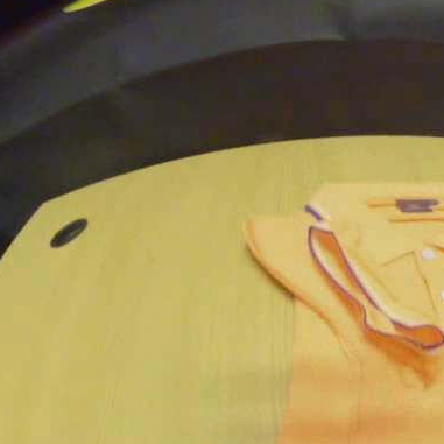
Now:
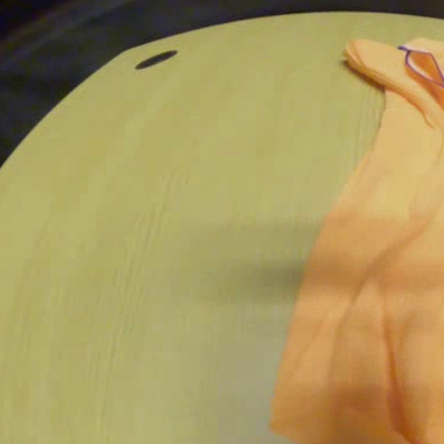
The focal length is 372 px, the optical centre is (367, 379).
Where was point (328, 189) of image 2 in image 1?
out of view
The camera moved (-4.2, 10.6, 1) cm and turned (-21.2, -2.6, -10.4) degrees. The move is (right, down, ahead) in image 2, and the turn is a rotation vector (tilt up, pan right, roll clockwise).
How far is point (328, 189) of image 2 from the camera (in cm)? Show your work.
In image 1: out of view, so can't triangulate
Depth ≈ 21.4 cm
